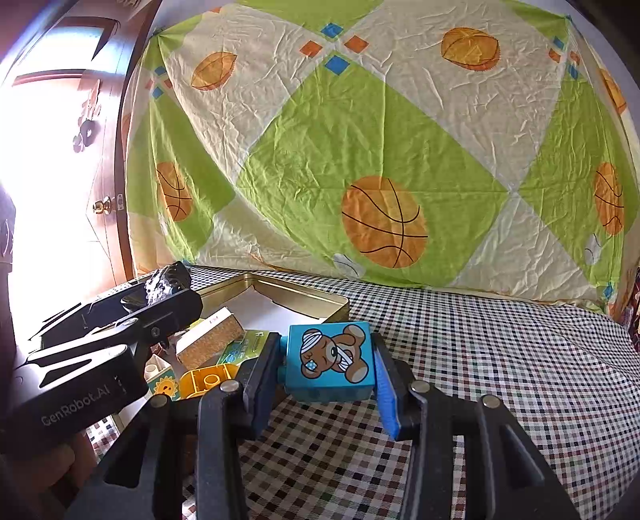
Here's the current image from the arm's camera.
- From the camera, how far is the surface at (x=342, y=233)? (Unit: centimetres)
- 43 cm
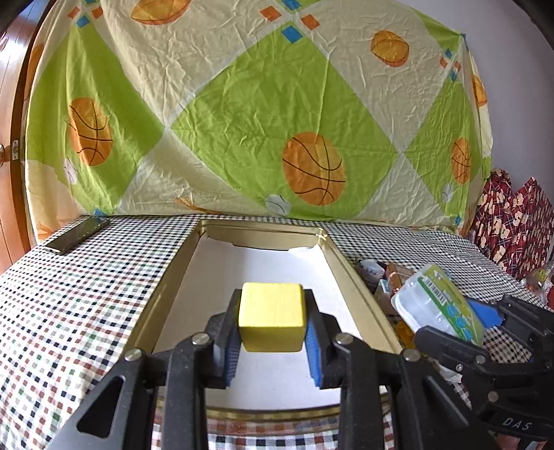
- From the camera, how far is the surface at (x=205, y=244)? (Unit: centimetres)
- 33 cm
